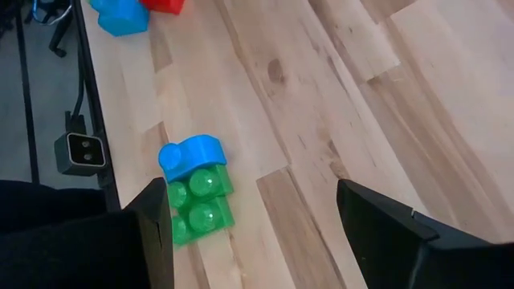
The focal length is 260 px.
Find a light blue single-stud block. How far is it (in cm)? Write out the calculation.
Pixel: (124, 17)
Endpoints: (99, 18), (148, 18)
Size in the image = 148 - 99 = 49 px
Actual size ≈ 6.4 cm
Depth = focal length * actual size / size in the image = 260 * 6.4 / 49 = 34.0 cm
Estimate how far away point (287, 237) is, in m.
0.25
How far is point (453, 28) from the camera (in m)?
0.23
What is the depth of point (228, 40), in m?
0.32
